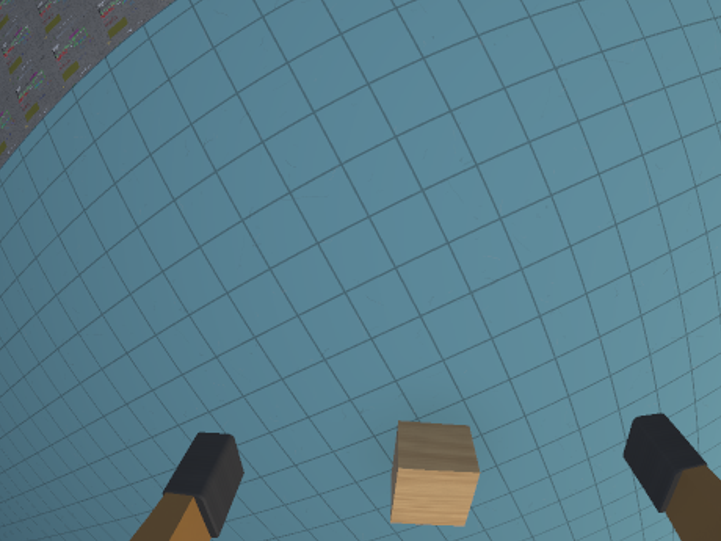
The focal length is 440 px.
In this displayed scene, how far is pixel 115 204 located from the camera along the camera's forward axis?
0.729 ft

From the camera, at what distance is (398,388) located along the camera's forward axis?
9.36 inches

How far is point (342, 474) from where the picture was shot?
0.26 m

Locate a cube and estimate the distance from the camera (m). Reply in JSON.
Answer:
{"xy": [433, 474], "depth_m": 0.202}

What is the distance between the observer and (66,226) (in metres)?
0.23

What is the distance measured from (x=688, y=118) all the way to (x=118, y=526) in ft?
1.69

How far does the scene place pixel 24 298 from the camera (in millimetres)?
245

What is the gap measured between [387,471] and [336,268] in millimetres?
134

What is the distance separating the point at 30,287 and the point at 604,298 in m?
0.36

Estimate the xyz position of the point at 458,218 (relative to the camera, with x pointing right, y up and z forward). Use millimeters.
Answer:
(48, 26, 210)

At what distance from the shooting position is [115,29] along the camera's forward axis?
3.027ft

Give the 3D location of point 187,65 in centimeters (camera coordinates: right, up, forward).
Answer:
(-9.1, 10.7, 19.9)

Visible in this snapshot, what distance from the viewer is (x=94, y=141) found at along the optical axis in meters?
0.21

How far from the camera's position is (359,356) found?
0.23 meters
